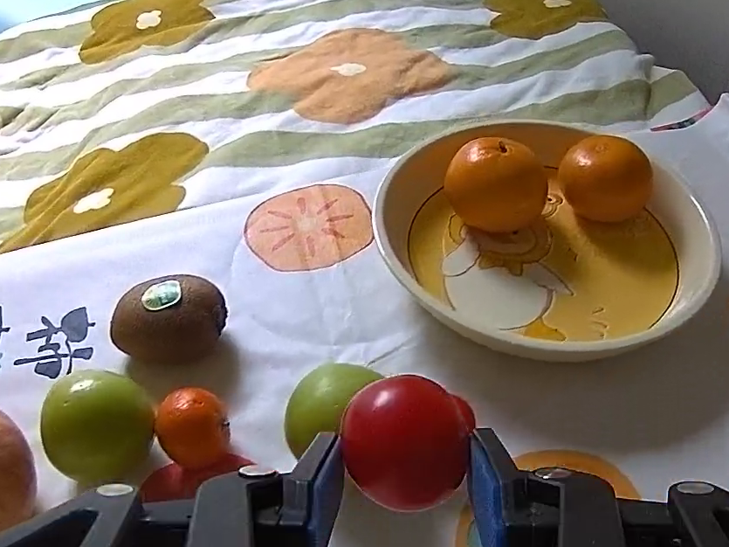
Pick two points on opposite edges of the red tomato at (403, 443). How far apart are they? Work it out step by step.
Actual size: about 3.1 cm
Opposite edges: (393, 511), (415, 375)
Size in pixels = sqrt((415 - 393)^2 + (511 - 375)^2) = 138 px
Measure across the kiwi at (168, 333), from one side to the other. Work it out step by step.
Actual size: about 4.6 cm
Opposite edges: (168, 275), (168, 365)
Size in pixels = 365 - 275 = 90 px
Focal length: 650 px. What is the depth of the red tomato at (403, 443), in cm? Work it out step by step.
Depth = focal length * actual size / size in pixels = 650 * 3.1 / 138 = 14.6 cm
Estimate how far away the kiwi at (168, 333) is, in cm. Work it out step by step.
Depth = focal length * actual size / size in pixels = 650 * 4.6 / 90 = 33.2 cm
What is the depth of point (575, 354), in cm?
29.2
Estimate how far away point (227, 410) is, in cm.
31.1
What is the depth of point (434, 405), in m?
0.142
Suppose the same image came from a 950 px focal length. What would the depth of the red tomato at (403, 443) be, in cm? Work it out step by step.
Depth = focal length * actual size / size in pixels = 950 * 3.1 / 138 = 21.3 cm
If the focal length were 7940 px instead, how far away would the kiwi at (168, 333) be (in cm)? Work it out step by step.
Depth = focal length * actual size / size in pixels = 7940 * 4.6 / 90 = 405.8 cm
